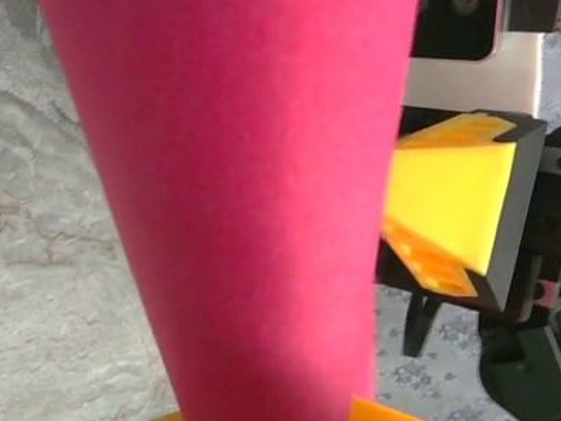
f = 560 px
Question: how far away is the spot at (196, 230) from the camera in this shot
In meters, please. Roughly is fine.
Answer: The depth is 0.04 meters.

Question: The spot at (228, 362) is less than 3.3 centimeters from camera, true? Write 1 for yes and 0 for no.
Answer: 0

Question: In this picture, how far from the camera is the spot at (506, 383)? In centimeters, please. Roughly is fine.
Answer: It's 27 centimeters away.

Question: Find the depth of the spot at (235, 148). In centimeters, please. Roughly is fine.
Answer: Depth: 4 centimeters.

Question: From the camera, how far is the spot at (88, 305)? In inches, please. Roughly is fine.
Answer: The spot at (88, 305) sits about 13 inches away.

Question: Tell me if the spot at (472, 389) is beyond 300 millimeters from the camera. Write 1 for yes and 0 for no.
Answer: 1

